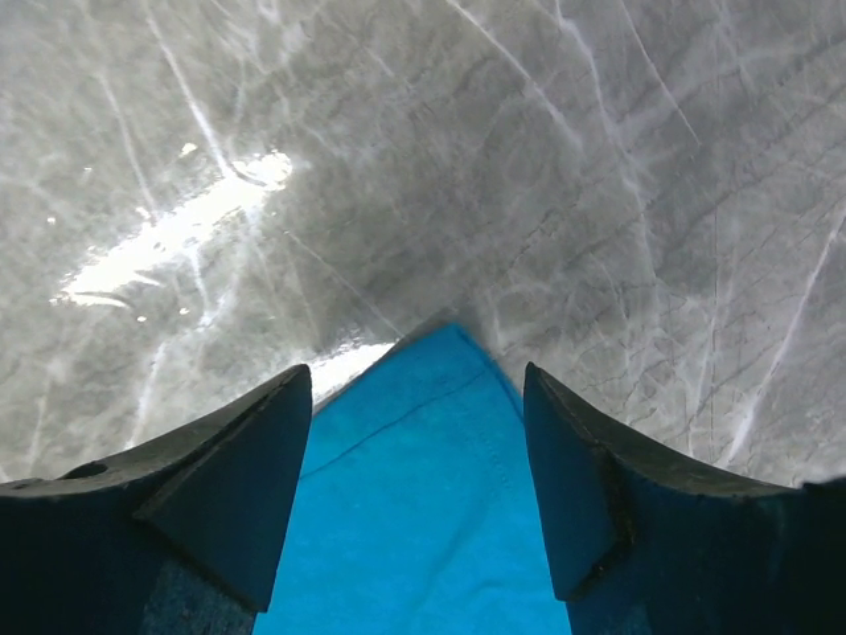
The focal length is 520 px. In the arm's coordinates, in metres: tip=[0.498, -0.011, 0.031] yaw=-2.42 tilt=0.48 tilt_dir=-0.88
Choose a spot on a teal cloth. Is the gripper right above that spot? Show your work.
Teal cloth: pixel (415, 539)
Spot straight below the gripper: (416, 356)
Error right in the image ≈ -0.001 m
Error up in the image ≈ -0.077 m
Image right, in the arm's axes = (cos(yaw), sin(yaw)) = (cos(-2.42), sin(-2.42)) = (-0.751, -0.661)
Image up, in the arm's axes = (-sin(yaw), cos(yaw)) = (0.661, -0.751)
Move = error right × image right + error up × image up = -0.001 × (-0.751, -0.661) + (-0.077) × (0.661, -0.751) = (-0.050, 0.058) m
Goal = tip + move = (0.498, -0.011) + (-0.050, 0.058) = (0.448, 0.047) m
Length of the move = √((-0.050)² + 0.058²) = 0.077 m
Lined up (within 0.02 m)? 0.077 ≥ 0.02, so no
